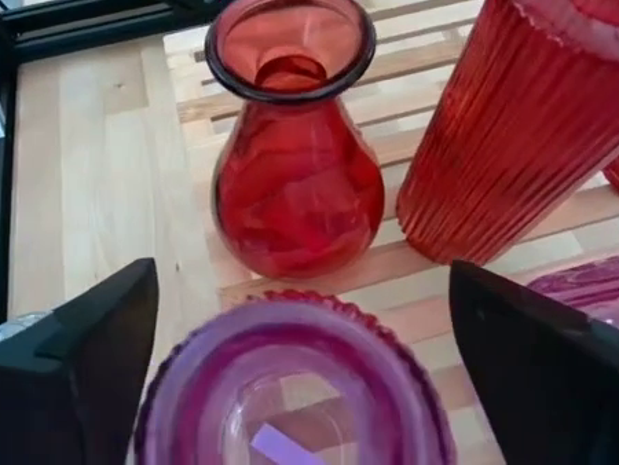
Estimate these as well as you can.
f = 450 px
Input: After turning the image a quarter turn clockwise, would the ribbed red vase at pixel (541, 121) sit above or below the round red vase at pixel (295, 178)? Return JSON.
Output: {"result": "below"}
Input: When the round red vase at pixel (295, 178) and the ribbed red vase at pixel (541, 121) are slid together sideways, which edge of the round red vase at pixel (295, 178) makes contact, left or right? Return JSON.
Output: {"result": "right"}
